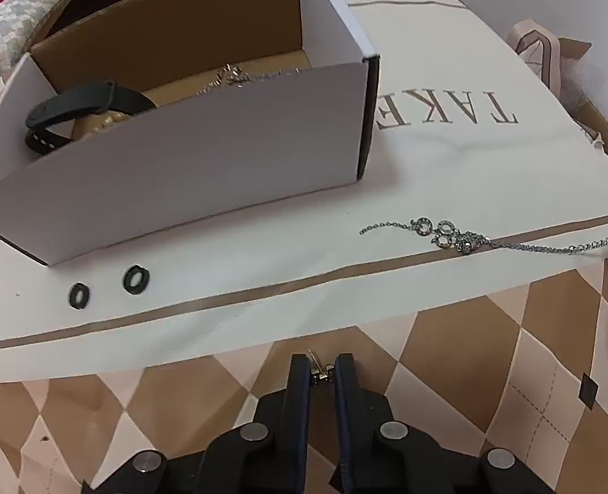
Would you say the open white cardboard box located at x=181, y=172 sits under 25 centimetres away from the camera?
yes
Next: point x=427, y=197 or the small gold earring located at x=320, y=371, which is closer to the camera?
the small gold earring located at x=320, y=371
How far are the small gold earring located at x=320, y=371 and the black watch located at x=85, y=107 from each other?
16.3 centimetres
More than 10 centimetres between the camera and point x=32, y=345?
yes
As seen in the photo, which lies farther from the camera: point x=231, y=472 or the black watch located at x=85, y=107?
the black watch located at x=85, y=107
